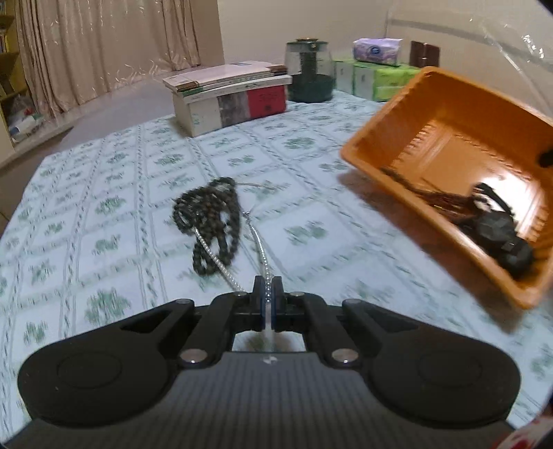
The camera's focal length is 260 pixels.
how far away is the spot at (x=87, y=69) from the camera in this shot
A) 651 millimeters
B) 2490 millimeters
C) 333 millimeters
D) 1273 millimeters
-> D)
how far away is the spot at (x=414, y=245) from the camera in this shot
A) 316 millimeters
B) 148 millimeters
C) 216 millimeters
-> C)
how far away is the spot at (x=460, y=245) from the camera in this shot
A) 327 millimeters
B) 88 millimeters
C) 633 millimeters
D) 169 millimeters
-> D)
how far away is the spot at (x=219, y=237) from the camera in this shot
A) 53 millimeters
B) 498 millimeters
C) 236 millimeters
D) 112 millimeters
-> C)
how far away is the spot at (x=269, y=32) from the camera in this shot
A) 2298 millimeters
B) 559 millimeters
C) 275 millimeters
D) 1133 millimeters
-> D)
how far away is the spot at (x=312, y=109) from the camera in this shot
A) 800 millimeters
B) 1254 millimeters
C) 510 millimeters
-> C)
Checking: how far is the spot at (x=475, y=308) from my camera right now?
A) 1206 millimeters
B) 608 millimeters
C) 307 millimeters
D) 155 millimeters
-> D)
Find the distance between the spot at (x=269, y=32) and the spot at (x=312, y=109).
A) 1755 millimeters
B) 999 millimeters
-> B)
